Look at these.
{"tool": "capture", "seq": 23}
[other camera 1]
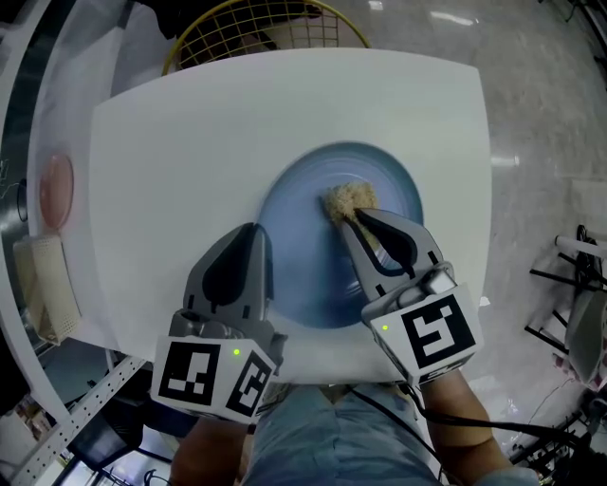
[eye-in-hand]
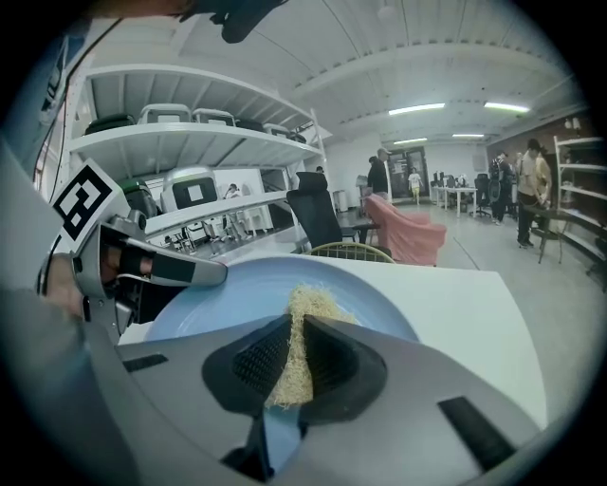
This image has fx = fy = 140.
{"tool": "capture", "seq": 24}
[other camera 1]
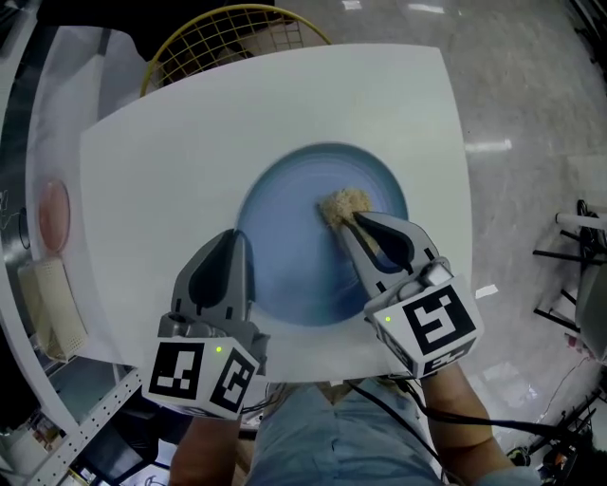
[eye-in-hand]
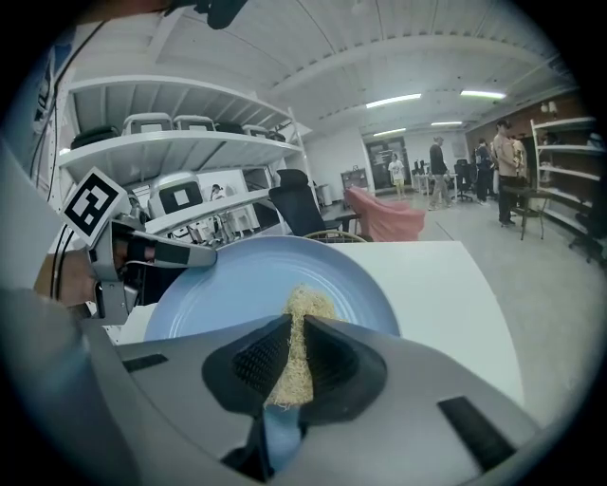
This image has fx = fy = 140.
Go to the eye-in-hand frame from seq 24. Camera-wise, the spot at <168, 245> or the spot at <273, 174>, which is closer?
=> The spot at <168, 245>
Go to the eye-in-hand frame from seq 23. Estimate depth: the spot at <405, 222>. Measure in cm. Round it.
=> About 100 centimetres
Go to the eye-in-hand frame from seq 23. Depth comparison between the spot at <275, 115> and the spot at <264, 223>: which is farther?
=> The spot at <264, 223>
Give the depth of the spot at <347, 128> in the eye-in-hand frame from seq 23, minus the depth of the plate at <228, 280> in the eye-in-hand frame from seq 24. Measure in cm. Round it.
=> 330 centimetres
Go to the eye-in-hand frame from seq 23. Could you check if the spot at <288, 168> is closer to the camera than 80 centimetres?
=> Nope
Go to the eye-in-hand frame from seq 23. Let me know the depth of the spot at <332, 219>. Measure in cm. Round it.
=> About 119 centimetres
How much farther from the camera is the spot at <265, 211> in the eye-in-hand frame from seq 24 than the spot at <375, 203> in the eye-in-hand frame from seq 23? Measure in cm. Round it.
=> 317 centimetres
